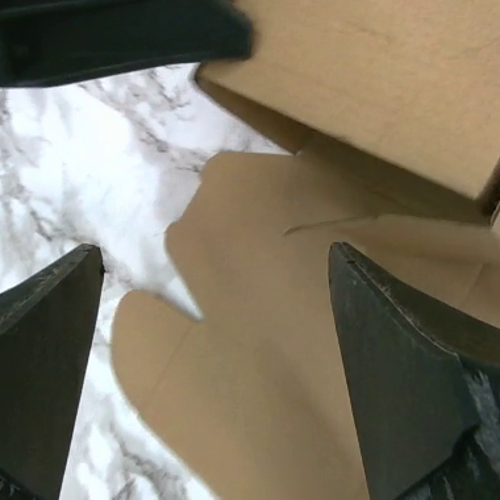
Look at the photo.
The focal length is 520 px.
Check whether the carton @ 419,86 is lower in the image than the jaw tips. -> no
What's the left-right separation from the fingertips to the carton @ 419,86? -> 0.058 m to the right
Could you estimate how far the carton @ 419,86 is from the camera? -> roughly 0.144 m
